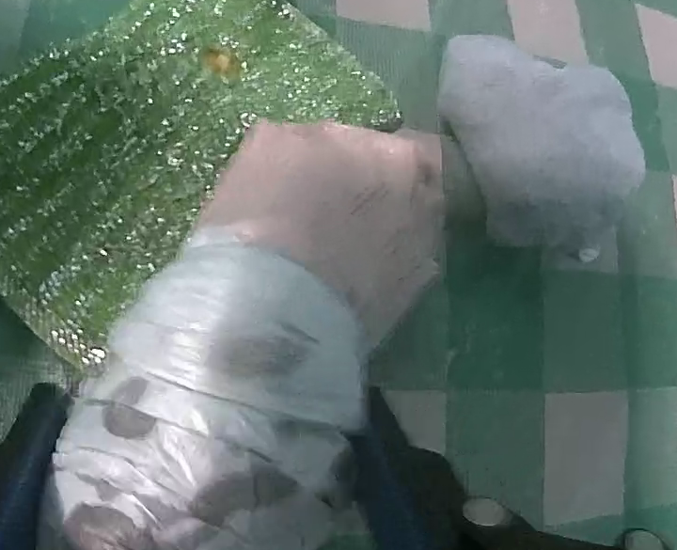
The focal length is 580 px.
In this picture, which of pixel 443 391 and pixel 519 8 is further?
pixel 519 8

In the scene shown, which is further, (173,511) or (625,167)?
(625,167)

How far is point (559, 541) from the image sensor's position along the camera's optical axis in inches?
3.18

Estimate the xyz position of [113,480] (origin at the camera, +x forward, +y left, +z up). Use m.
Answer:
(0.080, 0.033, -0.032)

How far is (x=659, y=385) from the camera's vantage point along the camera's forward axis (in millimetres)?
160

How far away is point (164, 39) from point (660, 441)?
7.22 inches

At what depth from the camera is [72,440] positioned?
0.085 m

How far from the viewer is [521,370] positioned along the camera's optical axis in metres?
0.150

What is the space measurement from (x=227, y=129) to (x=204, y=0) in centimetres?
3.8

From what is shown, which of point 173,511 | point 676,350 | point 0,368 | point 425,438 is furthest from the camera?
point 676,350

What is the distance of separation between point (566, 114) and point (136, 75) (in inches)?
4.06

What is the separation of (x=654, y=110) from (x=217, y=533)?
19.0 cm

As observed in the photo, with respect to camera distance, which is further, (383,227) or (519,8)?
(519,8)

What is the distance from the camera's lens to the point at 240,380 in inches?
3.56

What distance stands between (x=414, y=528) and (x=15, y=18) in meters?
0.158

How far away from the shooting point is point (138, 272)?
0.398ft

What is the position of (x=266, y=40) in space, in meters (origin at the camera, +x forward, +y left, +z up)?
(0.141, 0.017, 0.060)

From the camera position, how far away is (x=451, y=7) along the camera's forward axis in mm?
168

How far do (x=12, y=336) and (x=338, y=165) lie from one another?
0.275 feet

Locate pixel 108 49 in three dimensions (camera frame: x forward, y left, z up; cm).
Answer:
(12.8, 5.5, 5.6)

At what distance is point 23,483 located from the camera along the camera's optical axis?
7.6 centimetres

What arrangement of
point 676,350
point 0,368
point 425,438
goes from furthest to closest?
1. point 676,350
2. point 425,438
3. point 0,368

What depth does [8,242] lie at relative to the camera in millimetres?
117
